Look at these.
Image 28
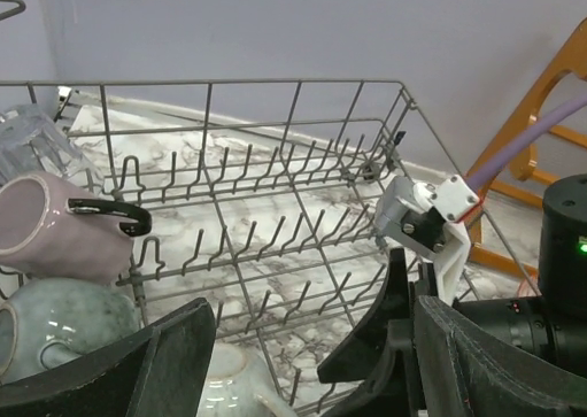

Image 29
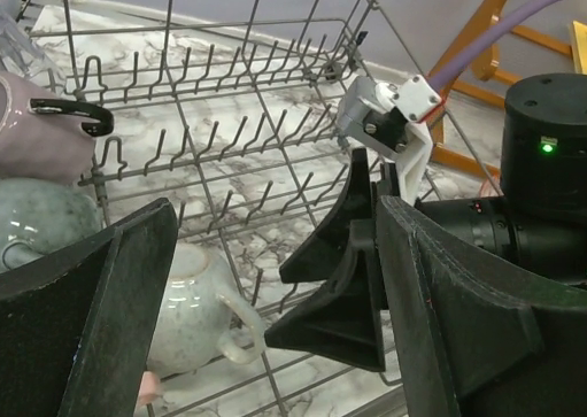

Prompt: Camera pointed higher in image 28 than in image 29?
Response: yes

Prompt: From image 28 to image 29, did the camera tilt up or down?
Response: down

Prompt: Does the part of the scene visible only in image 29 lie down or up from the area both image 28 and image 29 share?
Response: down

